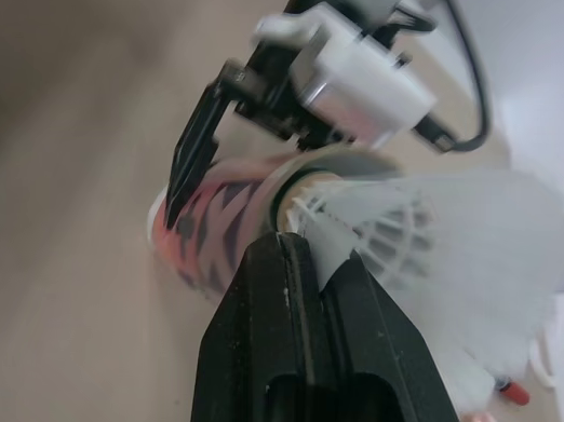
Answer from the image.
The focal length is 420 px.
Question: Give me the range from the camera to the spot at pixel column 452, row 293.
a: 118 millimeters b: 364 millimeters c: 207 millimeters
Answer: a

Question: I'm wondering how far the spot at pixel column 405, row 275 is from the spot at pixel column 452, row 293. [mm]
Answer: 14 millimeters

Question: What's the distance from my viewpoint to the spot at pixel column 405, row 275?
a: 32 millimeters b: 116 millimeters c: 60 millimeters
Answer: b

